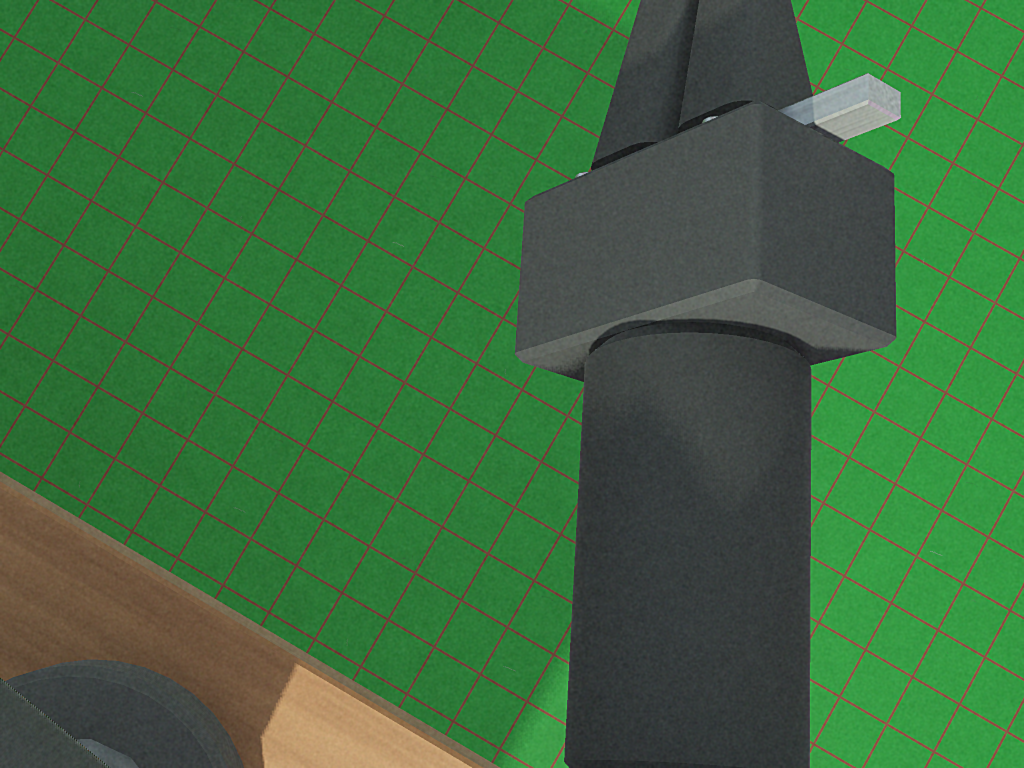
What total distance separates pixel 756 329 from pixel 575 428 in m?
1.267

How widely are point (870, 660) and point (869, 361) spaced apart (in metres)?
0.307

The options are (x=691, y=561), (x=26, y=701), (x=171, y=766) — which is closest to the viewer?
(x=691, y=561)

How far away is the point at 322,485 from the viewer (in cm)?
151.9

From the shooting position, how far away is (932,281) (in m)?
1.544

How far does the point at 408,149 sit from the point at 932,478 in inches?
25.36

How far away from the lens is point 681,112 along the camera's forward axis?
28.0 cm

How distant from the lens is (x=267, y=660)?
60.7cm

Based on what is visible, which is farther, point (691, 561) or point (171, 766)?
point (171, 766)

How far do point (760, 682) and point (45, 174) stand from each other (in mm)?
1440

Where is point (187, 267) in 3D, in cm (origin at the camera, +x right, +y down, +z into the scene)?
(-33.9, -12.2, 154.2)

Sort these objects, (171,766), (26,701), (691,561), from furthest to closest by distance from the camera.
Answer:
(171,766)
(26,701)
(691,561)

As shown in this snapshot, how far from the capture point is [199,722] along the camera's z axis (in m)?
0.573

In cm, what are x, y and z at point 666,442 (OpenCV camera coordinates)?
(2.6, 1.0, 25.1)

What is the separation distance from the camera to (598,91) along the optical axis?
1.563 metres

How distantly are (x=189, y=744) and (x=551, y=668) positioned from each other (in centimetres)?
95.9

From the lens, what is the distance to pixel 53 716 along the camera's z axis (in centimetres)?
57.0

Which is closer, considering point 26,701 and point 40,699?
point 26,701

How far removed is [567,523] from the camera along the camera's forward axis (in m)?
1.516

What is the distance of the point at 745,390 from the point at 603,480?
2.9cm

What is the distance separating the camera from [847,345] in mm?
266

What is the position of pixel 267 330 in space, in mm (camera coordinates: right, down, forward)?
(-254, -56, 1536)
